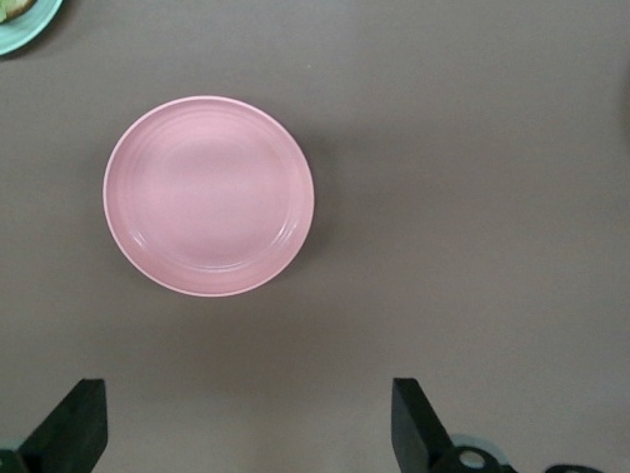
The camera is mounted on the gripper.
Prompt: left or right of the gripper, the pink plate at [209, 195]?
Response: left

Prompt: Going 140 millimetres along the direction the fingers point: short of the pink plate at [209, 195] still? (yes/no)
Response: yes

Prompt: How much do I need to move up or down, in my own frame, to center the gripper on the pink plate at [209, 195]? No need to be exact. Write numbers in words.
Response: forty-four millimetres up

